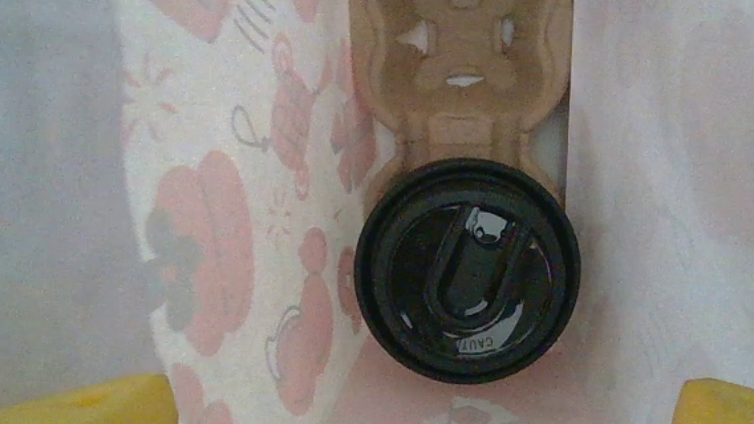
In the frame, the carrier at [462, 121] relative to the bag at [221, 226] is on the right.
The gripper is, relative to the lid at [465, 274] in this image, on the left.
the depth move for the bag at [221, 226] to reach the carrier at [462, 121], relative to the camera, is farther
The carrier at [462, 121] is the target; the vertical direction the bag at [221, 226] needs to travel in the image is up.
